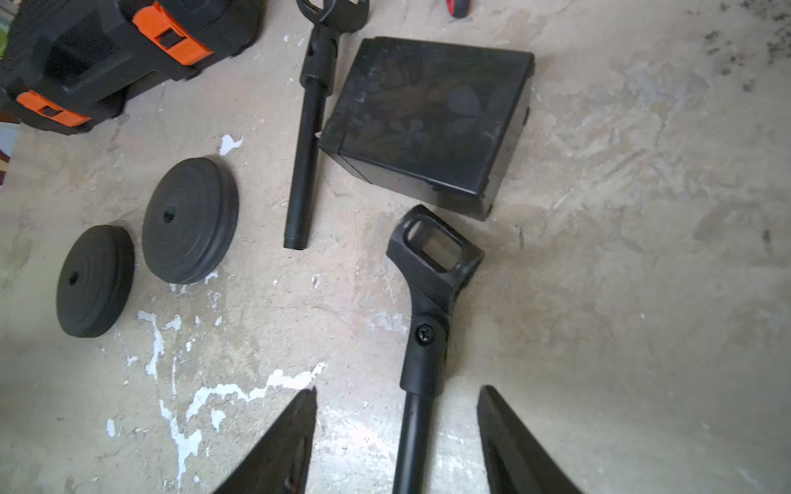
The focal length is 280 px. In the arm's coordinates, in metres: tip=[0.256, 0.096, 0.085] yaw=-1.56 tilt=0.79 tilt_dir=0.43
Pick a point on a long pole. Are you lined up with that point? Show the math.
Long pole: pixel (422, 342)
Going straight down, the gripper lands at: (434, 378)
Gap right in the image ≈ -0.007 m
Gap up in the image ≈ 0.016 m
Image right, in the arm's axes = (cos(yaw), sin(yaw)) = (cos(-1.56), sin(-1.56)) = (0.011, -1.000)
Image up, in the arm's axes = (-sin(yaw), cos(yaw)) = (1.000, 0.011)
Move = gap right * image right + gap up * image up = -0.007 * (0.011, -1.000) + 0.016 * (1.000, 0.011) = (0.016, 0.007) m
New position = tip + move = (0.256, 0.096) + (0.016, 0.007) = (0.272, 0.103) m
Length of the move = sqrt(0.016^2 + 0.007^2) = 0.017 m
Lined up (within 0.02 m)? 0.017 < 0.02, so yes
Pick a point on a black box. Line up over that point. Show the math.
Black box: pixel (428, 120)
Going straight down, the gripper lands at: (434, 378)
Gap right in the image ≈ 0.007 m, ignoring height (the point only appears left of the landing spot because of the viewpoint)
Gap up in the image ≈ 0.119 m
Image right, in the arm's axes = (cos(yaw), sin(yaw)) = (cos(-1.56), sin(-1.56)) = (0.011, -1.000)
Image up, in the arm's axes = (-sin(yaw), cos(yaw)) = (1.000, 0.011)
Move = gap right * image right + gap up * image up = 0.007 * (0.011, -1.000) + 0.119 * (1.000, 0.011) = (0.119, -0.006) m
New position = tip + move = (0.256, 0.096) + (0.119, -0.006) = (0.375, 0.090) m
Length of the move = sqrt(0.119^2 + (-0.006)^2) = 0.119 m
Lined up before the move (within 0.02 m)? 0.119 >= 0.02, so no
